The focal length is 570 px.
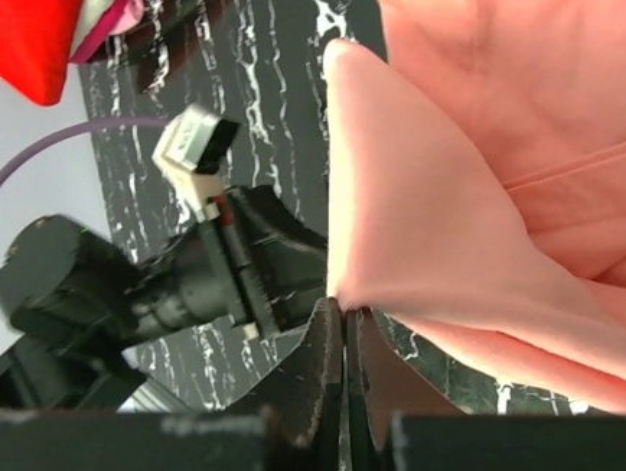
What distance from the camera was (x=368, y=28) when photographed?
0.346m

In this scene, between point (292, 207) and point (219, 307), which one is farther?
point (292, 207)

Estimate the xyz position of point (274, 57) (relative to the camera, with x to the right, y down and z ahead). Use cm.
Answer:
(-2.8, -13.3, 42.4)

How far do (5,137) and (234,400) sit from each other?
0.776 m

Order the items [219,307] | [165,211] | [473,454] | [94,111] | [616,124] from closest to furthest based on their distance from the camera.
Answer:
[473,454]
[616,124]
[219,307]
[165,211]
[94,111]

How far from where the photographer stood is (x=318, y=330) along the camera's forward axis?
118 millimetres

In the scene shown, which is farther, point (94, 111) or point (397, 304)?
point (94, 111)

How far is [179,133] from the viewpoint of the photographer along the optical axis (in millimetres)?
374

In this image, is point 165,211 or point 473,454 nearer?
point 473,454

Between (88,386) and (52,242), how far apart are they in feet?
0.338

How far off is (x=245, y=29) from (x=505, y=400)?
329 millimetres

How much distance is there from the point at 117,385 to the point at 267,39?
26.7cm

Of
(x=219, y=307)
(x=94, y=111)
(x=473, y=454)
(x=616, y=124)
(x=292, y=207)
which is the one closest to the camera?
(x=473, y=454)

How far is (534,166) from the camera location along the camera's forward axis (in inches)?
9.79

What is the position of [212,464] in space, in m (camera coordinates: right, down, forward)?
(-0.007, 0.015, 0.038)

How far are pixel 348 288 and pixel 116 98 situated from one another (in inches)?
23.69

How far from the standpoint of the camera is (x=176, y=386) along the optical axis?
0.779 m

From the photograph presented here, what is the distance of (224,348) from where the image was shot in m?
0.629

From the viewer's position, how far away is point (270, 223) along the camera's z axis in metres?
0.362

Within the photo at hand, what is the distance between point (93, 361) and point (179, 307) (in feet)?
0.219

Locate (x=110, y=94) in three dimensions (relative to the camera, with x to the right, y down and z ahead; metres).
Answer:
(-0.239, -0.167, 0.685)

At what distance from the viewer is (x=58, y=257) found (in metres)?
0.334

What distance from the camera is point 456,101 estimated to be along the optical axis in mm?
261
